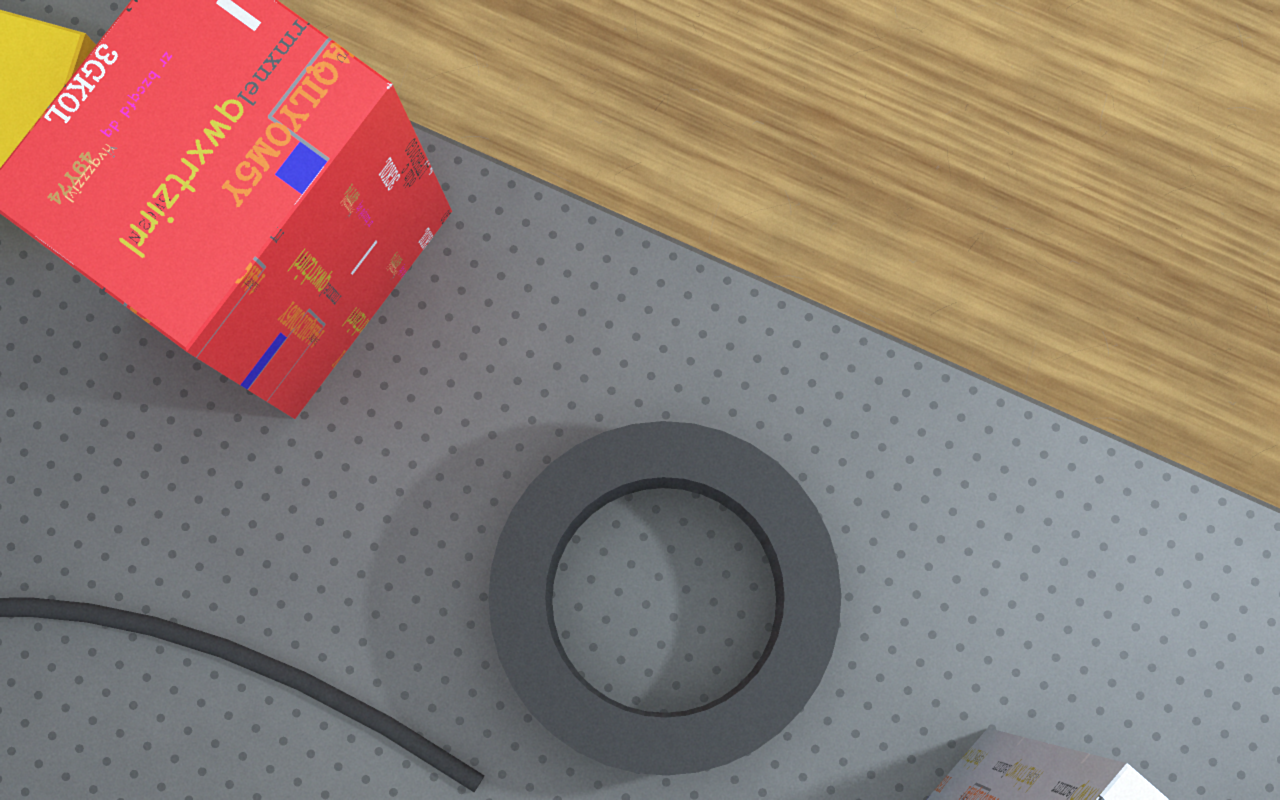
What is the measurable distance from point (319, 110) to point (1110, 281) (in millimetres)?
1034

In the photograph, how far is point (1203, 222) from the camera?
151.2cm

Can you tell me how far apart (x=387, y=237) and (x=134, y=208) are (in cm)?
12.5

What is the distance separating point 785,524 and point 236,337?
18.8cm

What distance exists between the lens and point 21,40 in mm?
711

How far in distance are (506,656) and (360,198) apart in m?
0.15

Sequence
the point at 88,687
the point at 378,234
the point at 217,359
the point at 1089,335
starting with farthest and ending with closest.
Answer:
the point at 1089,335 → the point at 88,687 → the point at 378,234 → the point at 217,359

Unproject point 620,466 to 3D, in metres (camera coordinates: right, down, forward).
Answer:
(-0.006, 0.021, 0.675)

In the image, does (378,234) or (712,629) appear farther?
(712,629)

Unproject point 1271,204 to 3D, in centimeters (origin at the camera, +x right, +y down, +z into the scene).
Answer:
(45.2, -14.0, 151.3)

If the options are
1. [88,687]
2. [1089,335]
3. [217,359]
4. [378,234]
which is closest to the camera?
[217,359]

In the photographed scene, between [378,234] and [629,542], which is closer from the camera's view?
[378,234]

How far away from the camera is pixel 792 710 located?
2.184 ft

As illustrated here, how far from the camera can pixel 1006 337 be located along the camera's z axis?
1503mm

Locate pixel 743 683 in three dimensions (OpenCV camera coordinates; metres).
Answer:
(0.034, 0.093, 0.691)

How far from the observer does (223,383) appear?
2.387 feet

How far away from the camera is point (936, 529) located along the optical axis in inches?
28.35

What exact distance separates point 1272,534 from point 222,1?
39.2 cm

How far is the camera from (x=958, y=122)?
1522 mm

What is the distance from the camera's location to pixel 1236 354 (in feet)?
4.92

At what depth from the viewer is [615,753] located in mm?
665

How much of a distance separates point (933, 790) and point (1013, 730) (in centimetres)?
3.4
